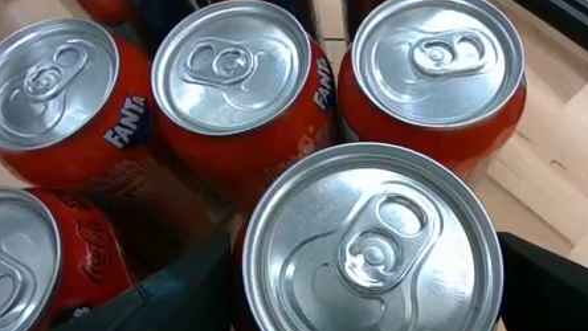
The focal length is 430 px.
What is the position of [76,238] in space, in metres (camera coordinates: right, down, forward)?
(-0.065, 0.022, 0.134)

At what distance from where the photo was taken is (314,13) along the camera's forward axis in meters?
0.20

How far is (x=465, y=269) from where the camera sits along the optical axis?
8.3 centimetres

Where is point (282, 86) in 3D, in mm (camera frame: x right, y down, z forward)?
(-3, -25, 141)

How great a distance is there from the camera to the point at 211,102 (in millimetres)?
144

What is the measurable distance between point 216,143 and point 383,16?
0.230 feet

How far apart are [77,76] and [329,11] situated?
0.818 ft

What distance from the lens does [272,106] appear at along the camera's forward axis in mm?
139

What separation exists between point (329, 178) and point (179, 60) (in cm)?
8.4

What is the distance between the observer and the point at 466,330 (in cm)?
7.8

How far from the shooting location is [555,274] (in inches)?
2.94

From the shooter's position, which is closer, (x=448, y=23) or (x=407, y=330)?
(x=407, y=330)

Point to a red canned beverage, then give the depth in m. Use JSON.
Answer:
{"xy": [371, 265], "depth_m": 0.084}

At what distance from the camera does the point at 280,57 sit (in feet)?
0.48

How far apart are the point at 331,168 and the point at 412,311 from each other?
0.114 feet

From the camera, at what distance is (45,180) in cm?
15.6

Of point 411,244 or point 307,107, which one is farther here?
point 307,107

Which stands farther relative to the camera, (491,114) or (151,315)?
(491,114)
